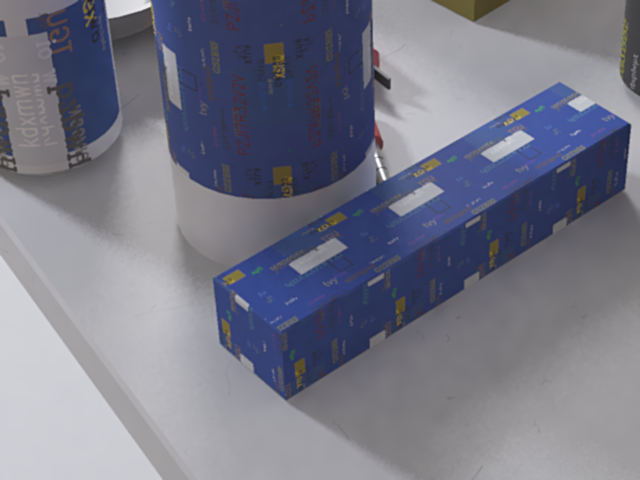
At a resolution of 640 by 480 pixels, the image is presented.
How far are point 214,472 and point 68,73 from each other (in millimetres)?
200

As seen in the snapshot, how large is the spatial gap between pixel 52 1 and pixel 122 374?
160 mm

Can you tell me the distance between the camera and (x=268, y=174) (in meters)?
0.677

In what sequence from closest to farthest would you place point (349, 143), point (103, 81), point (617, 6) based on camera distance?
point (349, 143)
point (103, 81)
point (617, 6)

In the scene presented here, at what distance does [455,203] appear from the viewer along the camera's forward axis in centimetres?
68.3

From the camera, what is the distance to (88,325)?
691mm

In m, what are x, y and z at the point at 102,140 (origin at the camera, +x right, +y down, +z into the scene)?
(-0.098, -0.045, 0.765)

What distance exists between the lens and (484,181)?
693 millimetres

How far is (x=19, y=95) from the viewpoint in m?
0.730

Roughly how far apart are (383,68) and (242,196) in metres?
0.162

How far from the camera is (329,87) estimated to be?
0.660 metres

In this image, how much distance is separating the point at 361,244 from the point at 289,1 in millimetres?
102

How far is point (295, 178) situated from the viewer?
2.231 feet

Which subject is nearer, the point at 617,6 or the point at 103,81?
the point at 103,81

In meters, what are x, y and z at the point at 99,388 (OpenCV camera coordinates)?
(-0.091, 0.061, 0.699)

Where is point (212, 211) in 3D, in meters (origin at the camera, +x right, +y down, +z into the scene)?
(-0.044, -0.012, 0.699)

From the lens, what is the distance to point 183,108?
67.2 cm

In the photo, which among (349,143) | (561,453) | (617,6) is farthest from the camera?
(617,6)

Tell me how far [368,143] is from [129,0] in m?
0.219

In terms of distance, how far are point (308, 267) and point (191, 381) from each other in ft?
0.212

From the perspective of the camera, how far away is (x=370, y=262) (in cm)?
65.8

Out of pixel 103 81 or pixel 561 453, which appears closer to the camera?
pixel 561 453

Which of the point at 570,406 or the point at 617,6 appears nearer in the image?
the point at 570,406
